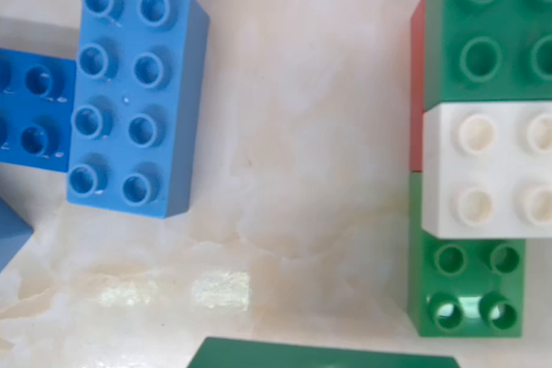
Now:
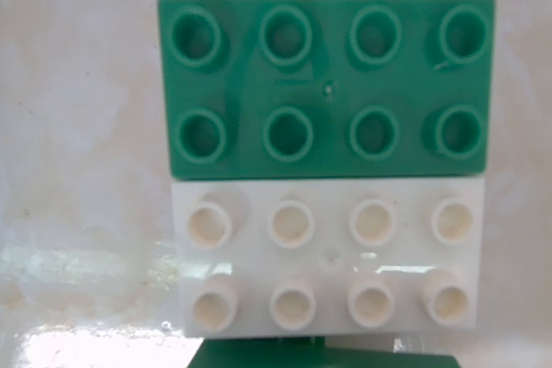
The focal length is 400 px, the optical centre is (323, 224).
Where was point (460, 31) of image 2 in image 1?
out of view
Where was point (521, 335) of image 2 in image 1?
out of view
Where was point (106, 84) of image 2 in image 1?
[326, 54]
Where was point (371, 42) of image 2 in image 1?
out of view
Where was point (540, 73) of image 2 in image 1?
out of view
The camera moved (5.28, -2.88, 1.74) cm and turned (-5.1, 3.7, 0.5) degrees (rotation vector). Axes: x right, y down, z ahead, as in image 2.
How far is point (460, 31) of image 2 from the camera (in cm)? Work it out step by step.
Same point in image 1: out of view, so can't triangulate
Depth ≈ 7.5 cm
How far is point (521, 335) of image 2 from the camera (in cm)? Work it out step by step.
Same point in image 1: out of view, so can't triangulate
Depth ≈ 13.2 cm
